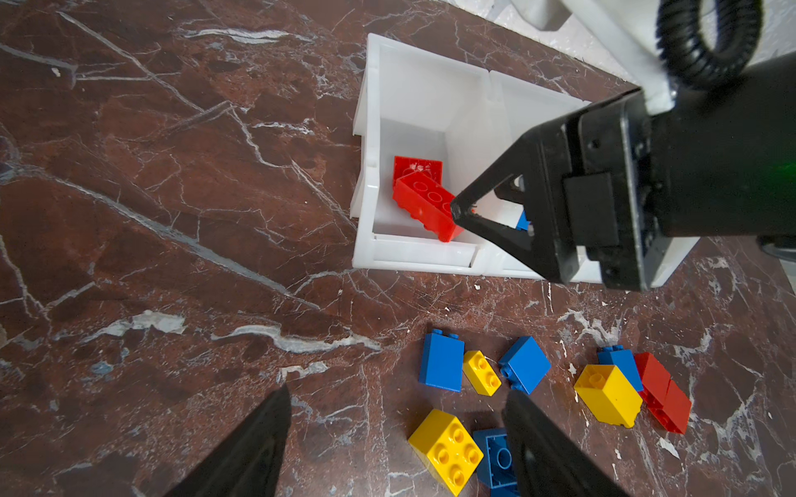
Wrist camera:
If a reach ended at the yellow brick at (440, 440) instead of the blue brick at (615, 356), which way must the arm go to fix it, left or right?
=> right
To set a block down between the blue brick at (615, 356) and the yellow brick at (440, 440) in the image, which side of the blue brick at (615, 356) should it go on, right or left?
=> left
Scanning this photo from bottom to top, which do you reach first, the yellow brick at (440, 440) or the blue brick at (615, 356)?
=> the yellow brick
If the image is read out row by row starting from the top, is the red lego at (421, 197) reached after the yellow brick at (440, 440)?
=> no
